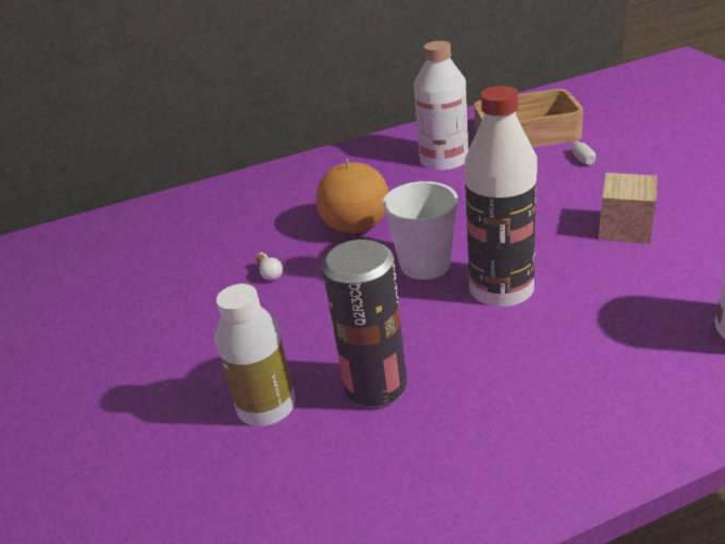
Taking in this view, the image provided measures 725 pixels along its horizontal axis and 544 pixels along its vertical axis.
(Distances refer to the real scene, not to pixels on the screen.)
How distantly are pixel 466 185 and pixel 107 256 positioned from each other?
1.406ft

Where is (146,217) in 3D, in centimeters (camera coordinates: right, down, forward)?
(-26.0, -6.5, 90.5)

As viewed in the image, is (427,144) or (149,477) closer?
(149,477)

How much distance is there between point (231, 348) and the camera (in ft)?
1.842

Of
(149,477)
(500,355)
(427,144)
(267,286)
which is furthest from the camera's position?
(427,144)

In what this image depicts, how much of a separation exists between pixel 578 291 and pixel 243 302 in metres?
0.324

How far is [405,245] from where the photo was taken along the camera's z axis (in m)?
0.716

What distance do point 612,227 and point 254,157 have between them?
23.73 inches

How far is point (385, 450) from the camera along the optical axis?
0.570m

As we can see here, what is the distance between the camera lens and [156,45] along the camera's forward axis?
1022mm

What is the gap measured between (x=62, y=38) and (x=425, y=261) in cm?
59.1

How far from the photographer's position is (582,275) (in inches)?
28.15

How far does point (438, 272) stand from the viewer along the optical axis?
0.737 metres

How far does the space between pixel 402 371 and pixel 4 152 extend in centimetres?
70.8

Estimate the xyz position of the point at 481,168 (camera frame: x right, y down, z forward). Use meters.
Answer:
(0.099, -0.086, 0.618)

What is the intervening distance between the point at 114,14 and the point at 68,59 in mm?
85

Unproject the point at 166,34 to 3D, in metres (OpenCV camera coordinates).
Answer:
(-0.265, -0.322, 1.019)

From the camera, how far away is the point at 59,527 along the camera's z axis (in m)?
0.550

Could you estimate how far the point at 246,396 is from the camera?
1.929 ft

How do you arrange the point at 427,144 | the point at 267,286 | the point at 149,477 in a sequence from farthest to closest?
the point at 427,144
the point at 267,286
the point at 149,477

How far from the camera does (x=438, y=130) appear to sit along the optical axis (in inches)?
34.90
